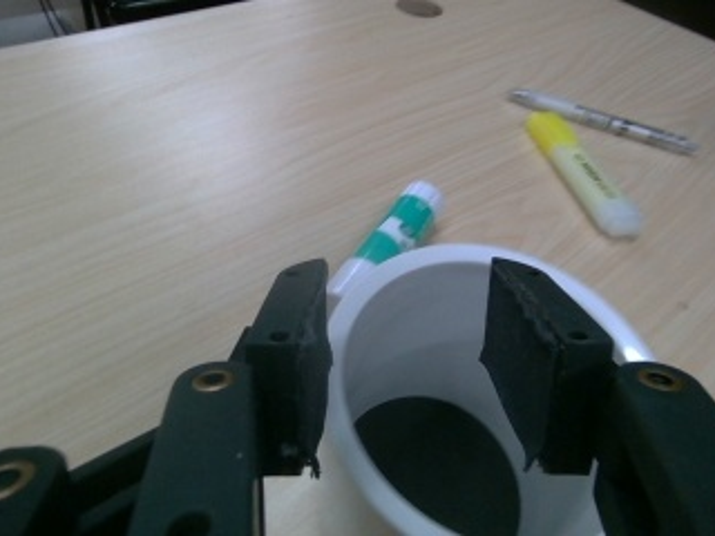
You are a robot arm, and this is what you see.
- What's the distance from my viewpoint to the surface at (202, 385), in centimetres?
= 7.0
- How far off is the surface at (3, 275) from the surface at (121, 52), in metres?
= 0.231
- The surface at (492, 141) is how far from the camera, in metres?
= 0.354
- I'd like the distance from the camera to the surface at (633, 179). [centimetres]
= 34.1
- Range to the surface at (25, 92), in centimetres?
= 34.0
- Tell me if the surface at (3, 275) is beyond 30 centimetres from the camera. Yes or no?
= No
